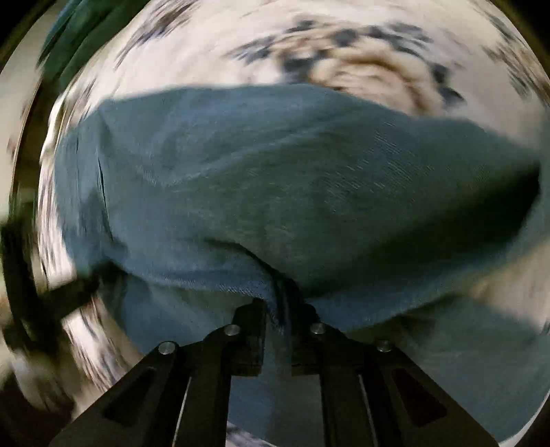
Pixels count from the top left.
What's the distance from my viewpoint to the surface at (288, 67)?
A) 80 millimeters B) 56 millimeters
A
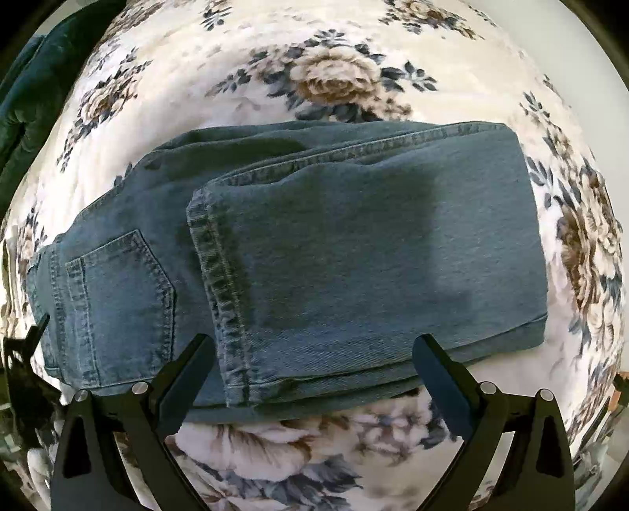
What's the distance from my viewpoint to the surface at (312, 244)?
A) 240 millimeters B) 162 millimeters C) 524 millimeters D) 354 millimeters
B
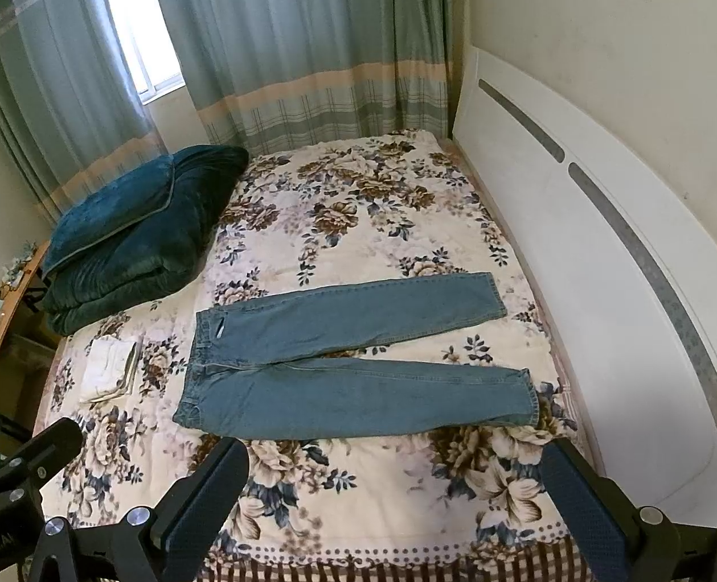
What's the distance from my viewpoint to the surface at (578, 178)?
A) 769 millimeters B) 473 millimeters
B
